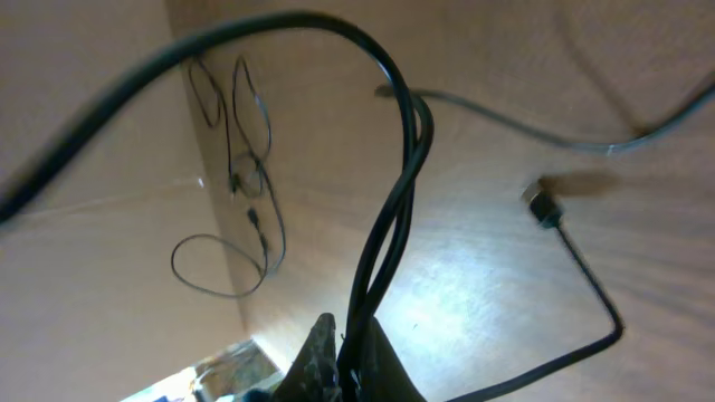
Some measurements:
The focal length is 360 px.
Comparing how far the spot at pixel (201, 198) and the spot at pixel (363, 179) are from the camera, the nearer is the spot at pixel (363, 179).
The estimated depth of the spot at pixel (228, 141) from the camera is 60.9 centimeters.
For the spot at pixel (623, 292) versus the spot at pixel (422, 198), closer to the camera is the spot at pixel (623, 292).
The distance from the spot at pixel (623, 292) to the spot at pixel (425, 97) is 16.3 centimeters.
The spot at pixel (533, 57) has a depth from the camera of 18.9 centimeters.
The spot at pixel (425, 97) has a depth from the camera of 25.3 centimeters.
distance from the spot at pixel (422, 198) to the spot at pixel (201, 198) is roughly 63.3 centimeters
